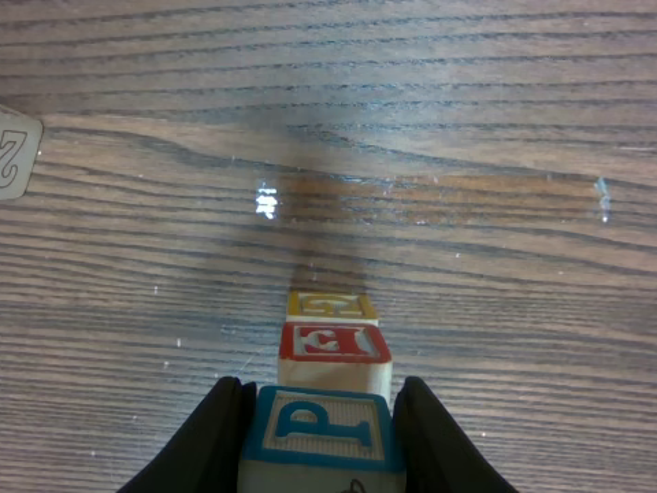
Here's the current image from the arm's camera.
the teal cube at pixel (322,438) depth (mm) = 80
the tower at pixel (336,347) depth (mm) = 122
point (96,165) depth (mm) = 159
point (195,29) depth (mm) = 154
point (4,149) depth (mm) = 139
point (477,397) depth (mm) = 182
